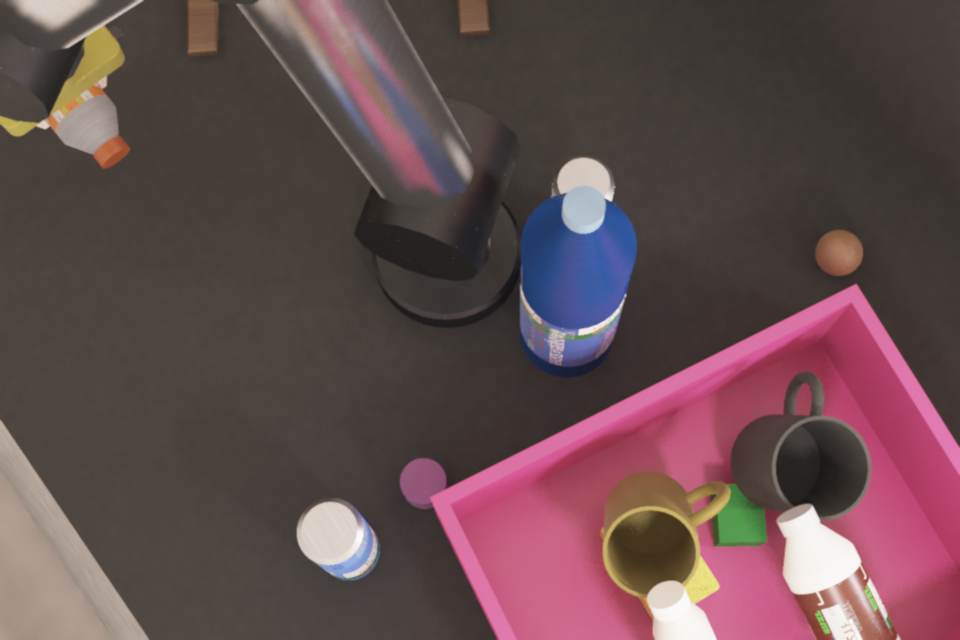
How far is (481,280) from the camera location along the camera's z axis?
1.150m

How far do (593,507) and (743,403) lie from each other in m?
0.169

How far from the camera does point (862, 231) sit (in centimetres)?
119.2

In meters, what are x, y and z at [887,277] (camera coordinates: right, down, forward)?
(0.385, -0.040, 1.178)

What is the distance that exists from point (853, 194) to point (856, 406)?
0.211 m

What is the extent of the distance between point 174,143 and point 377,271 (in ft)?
0.848

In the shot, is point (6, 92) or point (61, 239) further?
point (61, 239)

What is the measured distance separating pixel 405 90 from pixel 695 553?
1.380 feet

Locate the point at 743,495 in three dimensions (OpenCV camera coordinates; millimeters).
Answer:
(229, 153, 1085)

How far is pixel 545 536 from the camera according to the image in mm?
1111

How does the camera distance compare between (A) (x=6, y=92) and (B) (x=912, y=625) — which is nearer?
(A) (x=6, y=92)

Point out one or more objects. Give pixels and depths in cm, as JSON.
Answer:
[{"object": "bottle", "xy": [573, 280], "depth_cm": 92.2}, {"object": "cylinder", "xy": [422, 482], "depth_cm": 110.4}]

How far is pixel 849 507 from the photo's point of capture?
39.04 inches

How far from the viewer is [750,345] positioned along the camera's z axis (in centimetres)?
103.7

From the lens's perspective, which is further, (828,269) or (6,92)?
(828,269)

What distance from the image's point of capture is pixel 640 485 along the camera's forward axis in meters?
1.019

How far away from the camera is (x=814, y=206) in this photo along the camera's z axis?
3.939 feet

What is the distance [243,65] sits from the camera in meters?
1.262
